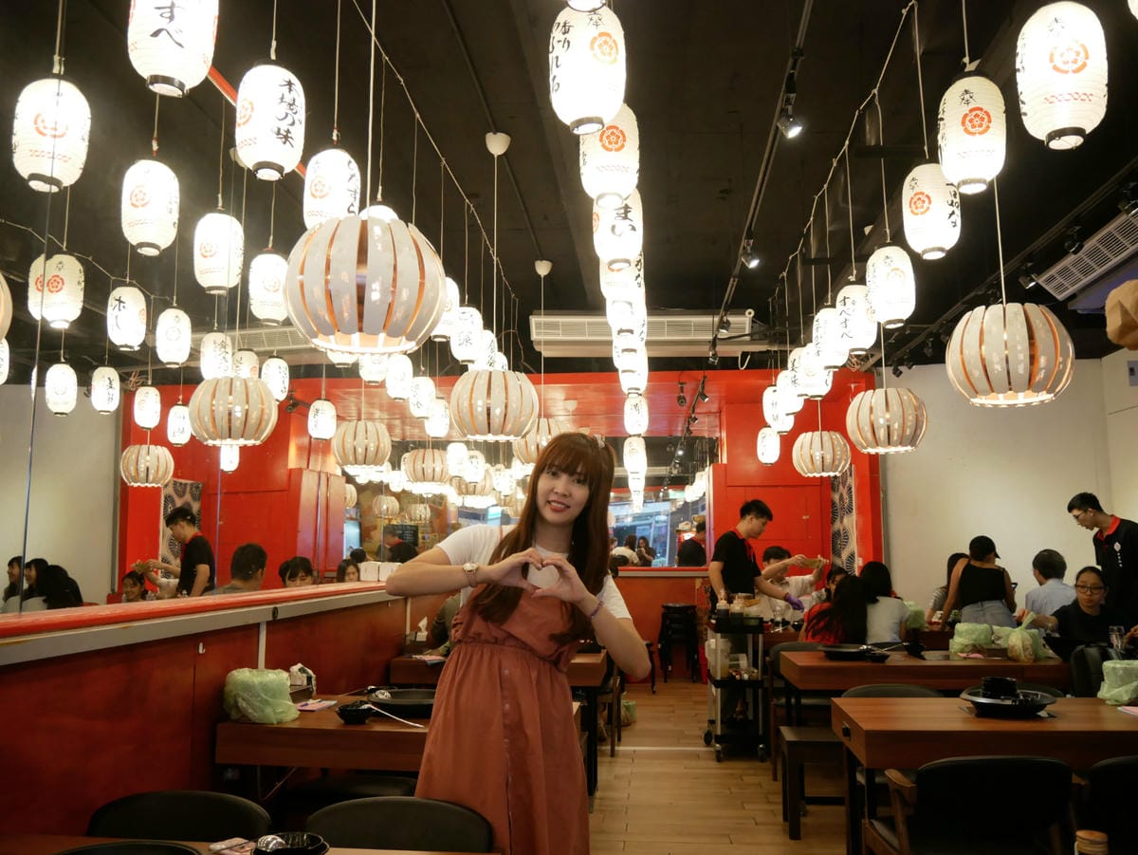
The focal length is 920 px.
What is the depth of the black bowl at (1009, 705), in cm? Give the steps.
Edge pixels: (961, 698), (1056, 699)
True span: about 33.8 cm
Apparent span = sqrt((1056 - 961)^2 + (699 - 698)^2) = 95 px
Depth = focal length * true span / apparent span = 920 * 33.8 / 95 = 327.3 cm
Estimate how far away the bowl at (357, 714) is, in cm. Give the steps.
Edge pixels: (336, 712), (374, 712)
True span: about 13.4 cm
Apparent span = 374 - 336 = 38 px
Depth = focal length * true span / apparent span = 920 * 13.4 / 38 = 324.4 cm
